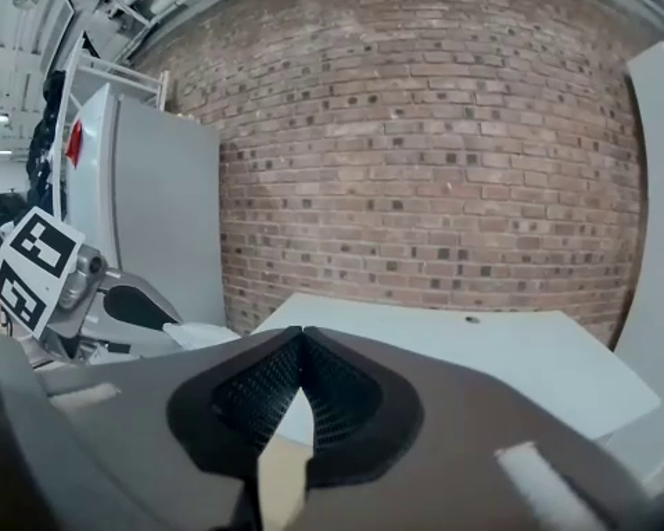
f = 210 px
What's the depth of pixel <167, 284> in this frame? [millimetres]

660 mm.

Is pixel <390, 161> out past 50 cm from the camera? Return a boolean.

True

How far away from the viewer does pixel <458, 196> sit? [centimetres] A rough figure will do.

69 cm.

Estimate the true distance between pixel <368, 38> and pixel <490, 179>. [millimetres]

742 mm.

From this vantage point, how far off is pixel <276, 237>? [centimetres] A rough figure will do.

91 cm.

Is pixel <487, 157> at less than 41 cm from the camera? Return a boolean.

False

